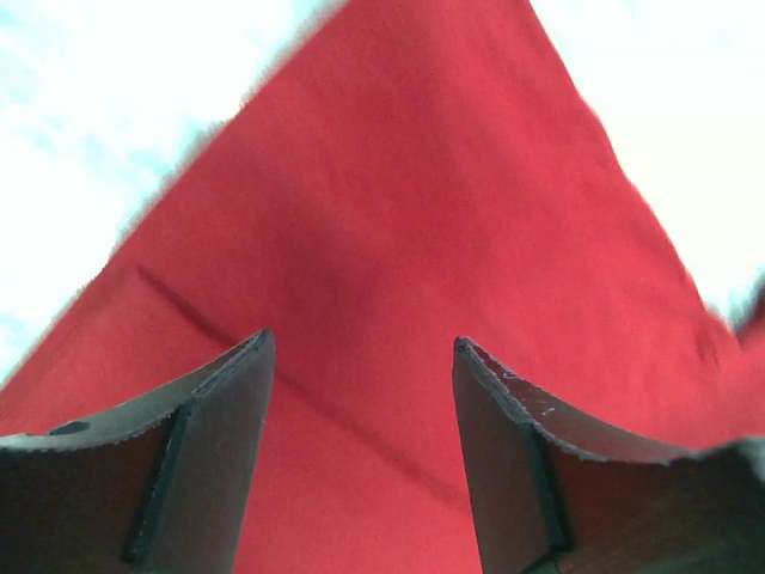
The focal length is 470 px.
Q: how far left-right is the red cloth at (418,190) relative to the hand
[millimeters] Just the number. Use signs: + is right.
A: 25
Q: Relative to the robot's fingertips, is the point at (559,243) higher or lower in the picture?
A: higher
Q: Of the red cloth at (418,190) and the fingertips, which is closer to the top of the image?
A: the red cloth at (418,190)
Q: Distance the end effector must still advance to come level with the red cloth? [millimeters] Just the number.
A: 119
